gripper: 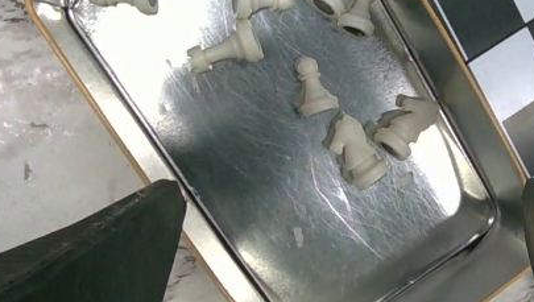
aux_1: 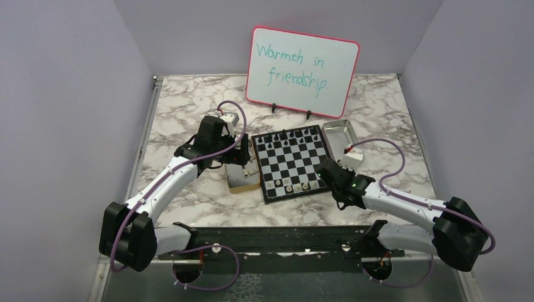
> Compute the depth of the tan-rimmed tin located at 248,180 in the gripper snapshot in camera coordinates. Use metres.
0.254 meters
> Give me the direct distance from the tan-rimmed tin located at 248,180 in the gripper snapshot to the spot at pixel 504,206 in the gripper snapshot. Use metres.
0.120 meters
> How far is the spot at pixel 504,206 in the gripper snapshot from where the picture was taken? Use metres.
0.257 meters
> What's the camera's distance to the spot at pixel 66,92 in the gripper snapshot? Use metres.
0.246 meters
